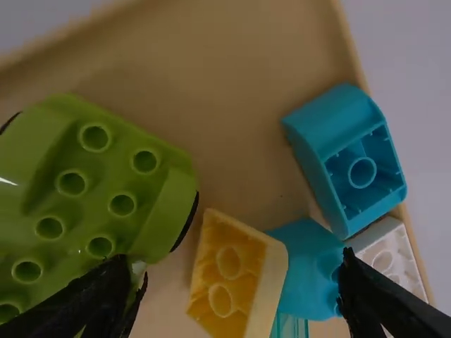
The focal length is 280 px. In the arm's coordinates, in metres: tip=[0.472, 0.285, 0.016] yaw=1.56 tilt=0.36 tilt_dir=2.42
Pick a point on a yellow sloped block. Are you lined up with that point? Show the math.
Yellow sloped block: pixel (236, 270)
Going straight down, the gripper lands at: (224, 254)
Offset right in the image: about 0.004 m
Offset up in the image: about -0.006 m
Image right, in the arm's axes = (cos(yaw), sin(yaw)) = (cos(1.56), sin(1.56)) = (0.011, 1.000)
Image up, in the arm's axes = (-sin(yaw), cos(yaw)) = (-1.000, 0.011)
Move = offset right * image right + offset up * image up = 0.004 * (0.011, 1.000) + (-0.006) * (-1.000, 0.011) = (0.006, 0.004) m
Target = tip + move = (0.472, 0.285) + (0.006, 0.004) = (0.478, 0.289) m
Distance to move = sqrt(0.006^2 + 0.004^2) = 0.007 m
Lined up (within 0.02 m)? 0.007 < 0.02, so yes
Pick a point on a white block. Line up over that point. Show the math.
White block: pixel (391, 257)
Going straight down, the gripper lands at: (224, 254)
Offset right in the image: about 0.088 m
Offset up in the image: about -0.018 m
Image right, in the arm's axes = (cos(yaw), sin(yaw)) = (cos(1.56), sin(1.56)) = (0.011, 1.000)
Image up, in the arm's axes = (-sin(yaw), cos(yaw)) = (-1.000, 0.011)
Move = offset right * image right + offset up * image up = 0.088 * (0.011, 1.000) + (-0.018) * (-1.000, 0.011) = (0.019, 0.088) m
Target = tip + move = (0.472, 0.285) + (0.019, 0.088) = (0.491, 0.373) m
Distance to move = sqrt(0.019^2 + 0.088^2) = 0.090 m
Lined up before moving (within 0.02 m)? 0.090 >= 0.02, so no
